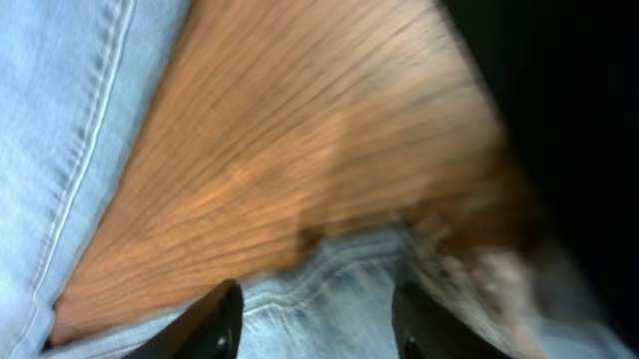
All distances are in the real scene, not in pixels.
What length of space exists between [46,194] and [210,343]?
0.213 meters

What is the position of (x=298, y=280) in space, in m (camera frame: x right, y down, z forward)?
(-0.008, 0.043, 0.135)

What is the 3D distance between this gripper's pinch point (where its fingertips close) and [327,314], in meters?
0.046

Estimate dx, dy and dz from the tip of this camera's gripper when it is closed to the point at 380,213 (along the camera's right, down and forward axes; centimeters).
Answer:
(2.1, -2.3, 0.9)

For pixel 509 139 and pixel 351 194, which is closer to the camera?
pixel 509 139

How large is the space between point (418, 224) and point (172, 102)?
0.101 m

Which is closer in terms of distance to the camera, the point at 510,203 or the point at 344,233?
the point at 510,203

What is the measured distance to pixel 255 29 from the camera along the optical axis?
0.317ft

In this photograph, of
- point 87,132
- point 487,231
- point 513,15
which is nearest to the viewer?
point 513,15

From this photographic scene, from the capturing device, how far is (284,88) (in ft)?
0.330

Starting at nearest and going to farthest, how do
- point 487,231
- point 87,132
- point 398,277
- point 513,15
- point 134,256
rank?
point 513,15 < point 487,231 < point 398,277 < point 87,132 < point 134,256

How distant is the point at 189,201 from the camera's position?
0.146 m

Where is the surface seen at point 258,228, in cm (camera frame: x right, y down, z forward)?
(-2.4, 2.1, 13.2)

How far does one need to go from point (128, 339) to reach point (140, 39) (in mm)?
241

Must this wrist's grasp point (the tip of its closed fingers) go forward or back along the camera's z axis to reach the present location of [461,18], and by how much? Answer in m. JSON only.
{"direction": "back", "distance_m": 0.023}

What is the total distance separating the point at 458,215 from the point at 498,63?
0.136ft

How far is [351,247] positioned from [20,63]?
0.614 ft

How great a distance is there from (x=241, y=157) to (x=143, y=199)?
0.075 m

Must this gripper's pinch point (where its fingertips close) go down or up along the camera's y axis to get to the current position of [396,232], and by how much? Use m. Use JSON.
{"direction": "up", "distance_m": 0.017}

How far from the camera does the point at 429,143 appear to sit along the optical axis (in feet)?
0.286

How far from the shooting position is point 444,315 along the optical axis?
6.9cm

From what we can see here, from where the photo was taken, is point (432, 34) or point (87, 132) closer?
point (432, 34)

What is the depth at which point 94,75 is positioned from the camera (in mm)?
140

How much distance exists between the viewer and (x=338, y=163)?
0.337 ft

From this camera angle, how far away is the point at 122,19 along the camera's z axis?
119 millimetres

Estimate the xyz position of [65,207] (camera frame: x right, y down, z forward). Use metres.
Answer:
(-0.163, 0.019, 0.208)

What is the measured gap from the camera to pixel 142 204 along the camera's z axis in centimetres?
16.5
